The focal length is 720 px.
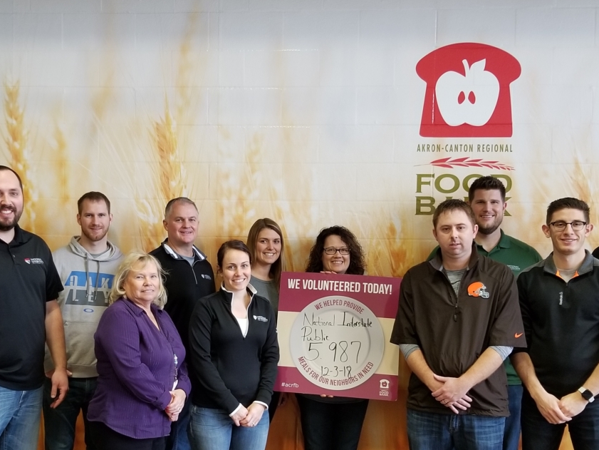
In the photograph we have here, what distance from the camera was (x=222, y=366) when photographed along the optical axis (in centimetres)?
320

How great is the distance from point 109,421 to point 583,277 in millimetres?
2108

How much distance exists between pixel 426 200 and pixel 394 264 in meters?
0.38

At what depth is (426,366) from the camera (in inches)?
123

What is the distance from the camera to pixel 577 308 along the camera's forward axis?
10.3 feet

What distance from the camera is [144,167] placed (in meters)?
4.00

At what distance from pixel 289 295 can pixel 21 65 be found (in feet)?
6.62

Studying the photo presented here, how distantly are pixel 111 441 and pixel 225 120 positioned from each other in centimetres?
186

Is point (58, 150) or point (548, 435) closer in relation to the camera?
point (548, 435)

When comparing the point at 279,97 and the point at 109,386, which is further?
the point at 279,97

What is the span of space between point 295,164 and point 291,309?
2.80ft

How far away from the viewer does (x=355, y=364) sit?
3513mm

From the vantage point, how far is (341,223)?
396 cm

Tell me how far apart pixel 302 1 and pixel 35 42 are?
152 cm

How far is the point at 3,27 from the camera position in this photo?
4038 millimetres

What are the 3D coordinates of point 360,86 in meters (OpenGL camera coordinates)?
(0.33, 0.75, -3.96)

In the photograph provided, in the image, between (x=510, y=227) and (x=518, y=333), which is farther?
(x=510, y=227)

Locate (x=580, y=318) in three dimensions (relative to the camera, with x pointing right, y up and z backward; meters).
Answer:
(1.20, -0.40, -3.13)

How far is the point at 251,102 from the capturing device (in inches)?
157

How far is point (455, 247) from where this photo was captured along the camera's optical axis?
3.13 metres

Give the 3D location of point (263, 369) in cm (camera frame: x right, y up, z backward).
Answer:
(-17, -68, -332)
